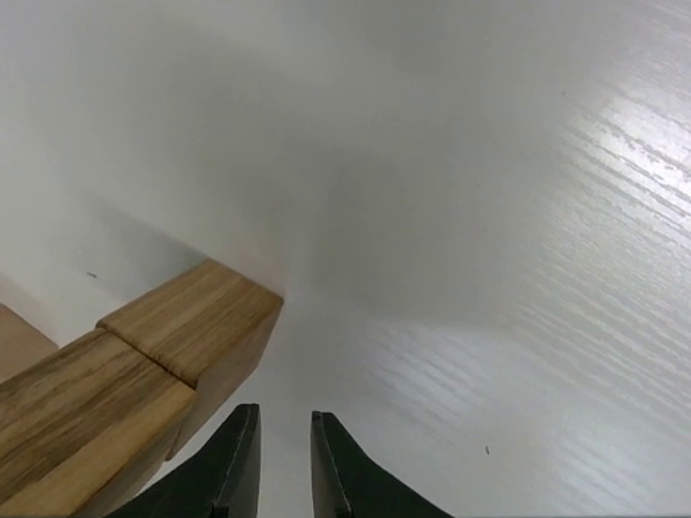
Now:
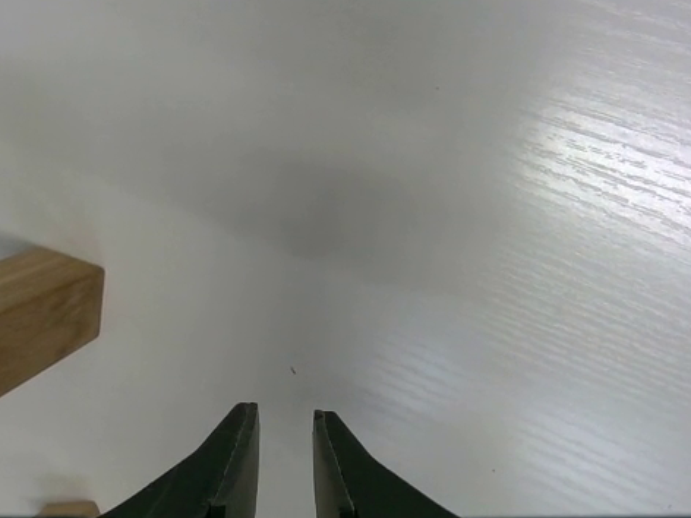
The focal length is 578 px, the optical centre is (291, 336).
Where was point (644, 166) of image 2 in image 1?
out of view
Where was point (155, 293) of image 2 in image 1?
[341, 336]
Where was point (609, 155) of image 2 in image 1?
out of view
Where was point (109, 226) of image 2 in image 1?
[303, 254]
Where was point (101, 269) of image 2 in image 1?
[280, 299]
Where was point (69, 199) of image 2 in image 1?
[261, 215]
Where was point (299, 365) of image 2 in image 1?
[494, 445]
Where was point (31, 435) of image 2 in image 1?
hidden
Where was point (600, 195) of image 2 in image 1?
out of view
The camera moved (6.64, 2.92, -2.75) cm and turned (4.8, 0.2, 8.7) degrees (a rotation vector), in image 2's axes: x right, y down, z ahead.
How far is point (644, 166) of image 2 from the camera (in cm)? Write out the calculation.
Same point in image 1: out of view, so can't triangulate
Depth ~ 15.4 cm
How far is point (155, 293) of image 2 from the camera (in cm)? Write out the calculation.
Same point in image 1: (341, 336)
Lens distortion: small
With the camera's turn undone = (341, 336) rotated by (-4.8, -0.2, -8.7) degrees = (342, 377)
Disparity in x = 342 - 155 = 187 px
Pixels from centre = 342 - 291 = 51 px
Depth = (focal length * move right - pixels from centre * move ahead) / disparity = (578 * 6.64 - 51 * (-2.75)) / 187 = (3837.92 - (-140.25)) / 187 = 3978.17 / 187 = 21.3 cm
